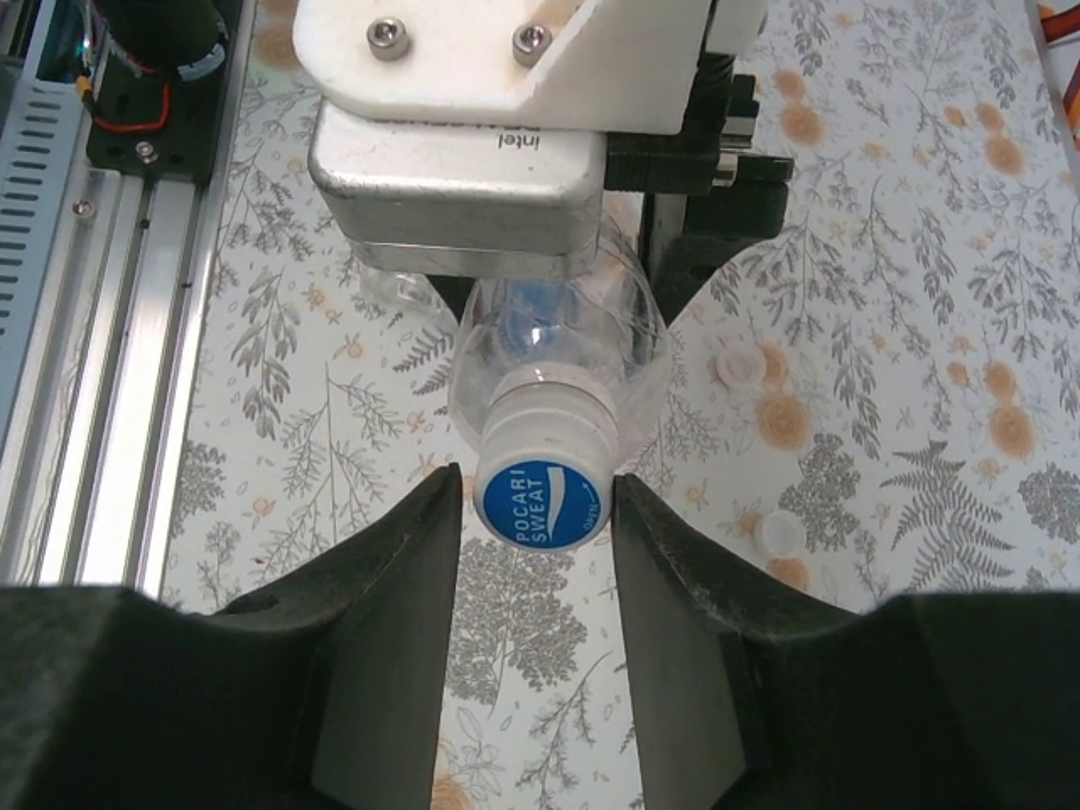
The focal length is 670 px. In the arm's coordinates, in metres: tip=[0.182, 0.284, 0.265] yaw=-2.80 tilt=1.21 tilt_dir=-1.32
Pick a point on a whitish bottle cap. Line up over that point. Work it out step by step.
Whitish bottle cap: pixel (540, 490)
Going straight down, the gripper lands at: (535, 487)
Offset right in the image ≈ -0.002 m
Offset up in the image ≈ -0.003 m
Image right, in the arm's axes = (cos(yaw), sin(yaw)) = (cos(-2.80), sin(-2.80)) = (-0.942, -0.335)
Image up, in the arm's axes = (-sin(yaw), cos(yaw)) = (0.335, -0.942)
Move = offset right × image right + offset up × image up = -0.002 × (-0.942, -0.335) + (-0.003) × (0.335, -0.942) = (0.001, 0.003) m
New position = tip + move = (0.182, 0.284) + (0.001, 0.003) = (0.183, 0.287) m
Length of the move = √(0.001² + 0.003²) = 0.003 m
Lined up before the move (within 0.02 m)? 0.003 < 0.02, so yes
